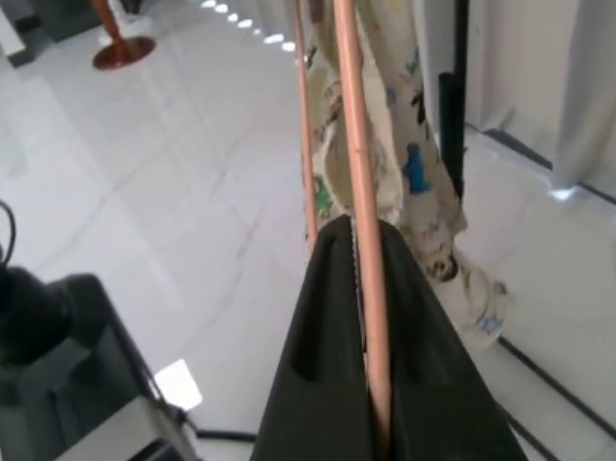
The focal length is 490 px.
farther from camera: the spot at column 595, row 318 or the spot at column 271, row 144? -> The spot at column 271, row 144
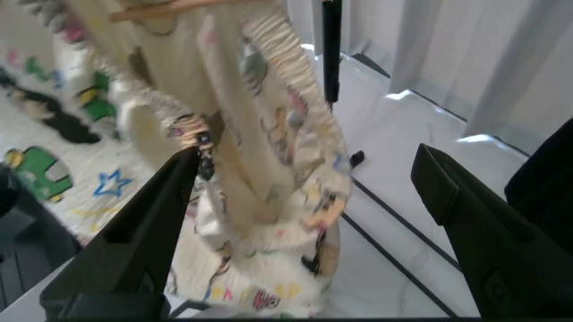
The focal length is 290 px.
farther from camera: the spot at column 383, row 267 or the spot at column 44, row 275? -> The spot at column 383, row 267
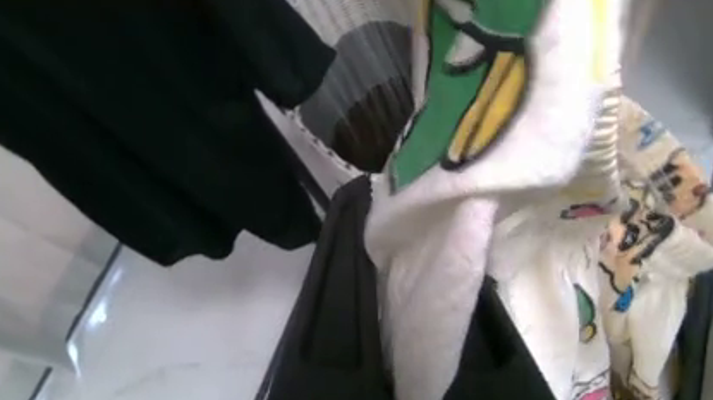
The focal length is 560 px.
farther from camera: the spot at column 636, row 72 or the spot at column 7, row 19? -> The spot at column 636, row 72
